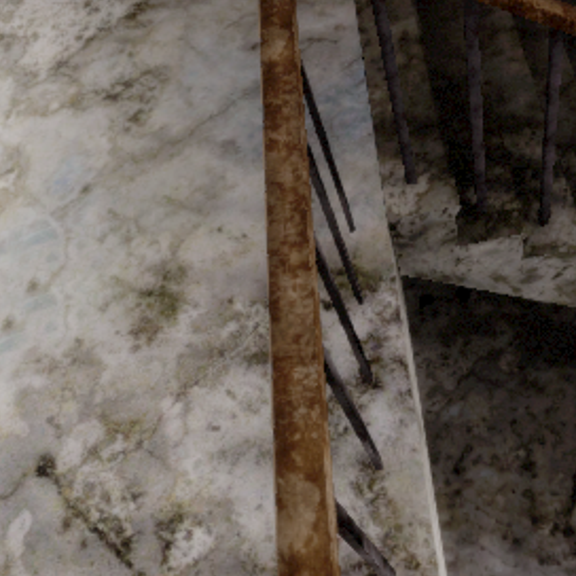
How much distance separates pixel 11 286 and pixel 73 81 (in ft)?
3.20

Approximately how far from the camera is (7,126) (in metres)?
2.80

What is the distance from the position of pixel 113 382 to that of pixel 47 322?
35 cm

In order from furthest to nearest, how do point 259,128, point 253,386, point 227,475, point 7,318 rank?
point 259,128 > point 7,318 > point 253,386 > point 227,475

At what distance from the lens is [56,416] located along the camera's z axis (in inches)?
78.2

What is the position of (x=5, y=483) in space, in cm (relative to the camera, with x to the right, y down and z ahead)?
(-78, 55, 191)

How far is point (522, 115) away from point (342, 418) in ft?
4.86

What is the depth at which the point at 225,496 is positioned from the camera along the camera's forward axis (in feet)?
5.60

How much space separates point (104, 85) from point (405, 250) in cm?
142

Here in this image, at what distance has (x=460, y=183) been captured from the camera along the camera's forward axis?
7.47ft

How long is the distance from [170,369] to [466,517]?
359cm

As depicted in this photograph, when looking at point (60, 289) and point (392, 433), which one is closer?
point (392, 433)

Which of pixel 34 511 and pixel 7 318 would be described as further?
pixel 7 318

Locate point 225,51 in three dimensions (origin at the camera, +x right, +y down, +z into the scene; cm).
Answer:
(-23, -89, 267)

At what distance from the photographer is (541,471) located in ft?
15.8

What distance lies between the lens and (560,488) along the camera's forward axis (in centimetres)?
472

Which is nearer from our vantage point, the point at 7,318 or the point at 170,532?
the point at 170,532

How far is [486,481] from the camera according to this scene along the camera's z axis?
4.89 meters

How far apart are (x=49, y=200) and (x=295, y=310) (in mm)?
1790

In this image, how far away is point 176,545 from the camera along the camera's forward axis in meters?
1.67

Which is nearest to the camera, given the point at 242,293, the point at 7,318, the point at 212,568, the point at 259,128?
the point at 212,568

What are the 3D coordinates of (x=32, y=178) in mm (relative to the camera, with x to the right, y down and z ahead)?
(-929, -390, 2583)

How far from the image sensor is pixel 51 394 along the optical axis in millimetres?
2031
